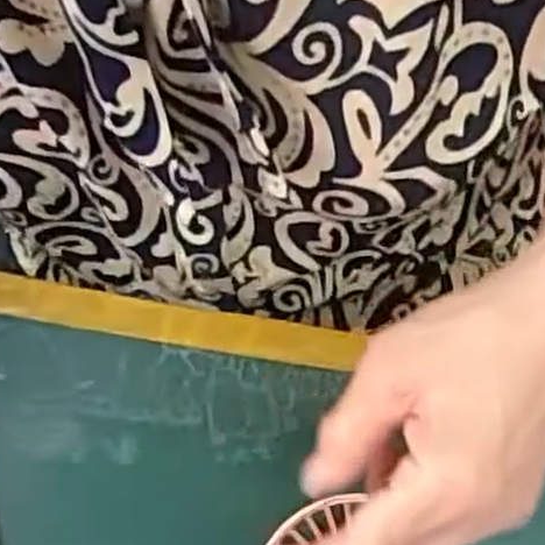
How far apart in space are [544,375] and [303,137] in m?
0.12

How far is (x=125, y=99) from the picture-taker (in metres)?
0.29

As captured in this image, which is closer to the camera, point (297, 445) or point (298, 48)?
point (298, 48)

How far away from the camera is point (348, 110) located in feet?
0.97

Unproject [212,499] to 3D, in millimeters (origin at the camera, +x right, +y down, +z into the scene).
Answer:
(-28, 106, 399)

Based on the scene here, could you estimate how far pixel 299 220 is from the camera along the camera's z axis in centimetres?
37.3

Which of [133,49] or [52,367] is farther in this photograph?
[52,367]

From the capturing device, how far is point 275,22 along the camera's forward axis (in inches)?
10.62

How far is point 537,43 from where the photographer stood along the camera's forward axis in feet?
0.94

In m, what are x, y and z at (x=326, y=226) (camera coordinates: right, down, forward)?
(0.024, -0.019, 0.375)

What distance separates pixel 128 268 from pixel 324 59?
197 mm

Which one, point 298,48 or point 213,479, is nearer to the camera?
point 298,48

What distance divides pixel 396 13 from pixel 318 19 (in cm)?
2.5

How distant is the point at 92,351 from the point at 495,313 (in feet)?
0.72

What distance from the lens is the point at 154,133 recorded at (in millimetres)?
302

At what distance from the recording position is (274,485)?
398 millimetres

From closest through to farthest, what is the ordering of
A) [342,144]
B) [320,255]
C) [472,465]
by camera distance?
[472,465] → [342,144] → [320,255]

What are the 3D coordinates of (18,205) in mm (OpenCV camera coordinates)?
(-108, -27, 403)

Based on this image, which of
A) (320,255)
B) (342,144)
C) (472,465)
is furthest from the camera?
(320,255)

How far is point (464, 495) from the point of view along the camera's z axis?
270mm

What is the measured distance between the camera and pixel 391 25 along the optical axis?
26.3cm

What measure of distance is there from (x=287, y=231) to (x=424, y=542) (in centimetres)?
15.9

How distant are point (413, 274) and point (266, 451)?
0.13m
